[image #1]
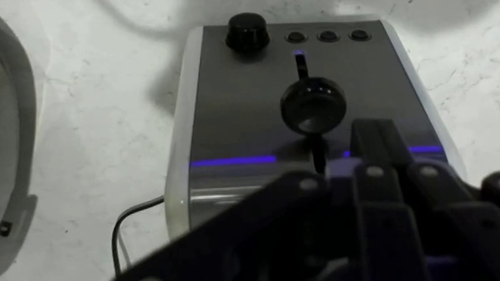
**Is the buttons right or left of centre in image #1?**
Right

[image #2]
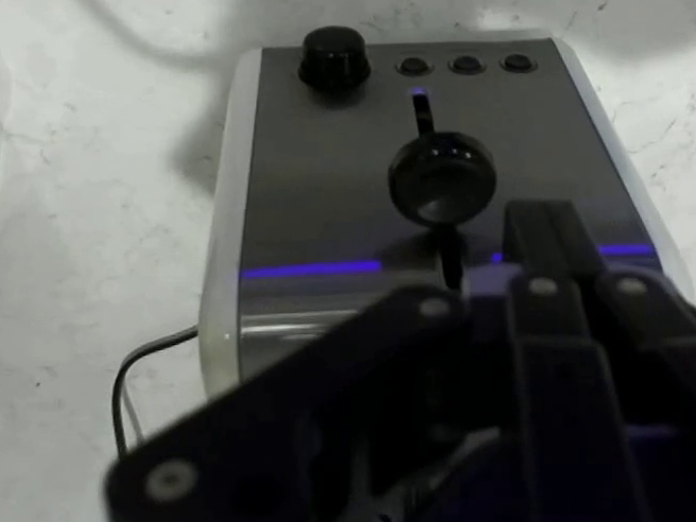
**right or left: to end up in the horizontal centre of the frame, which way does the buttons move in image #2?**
Left

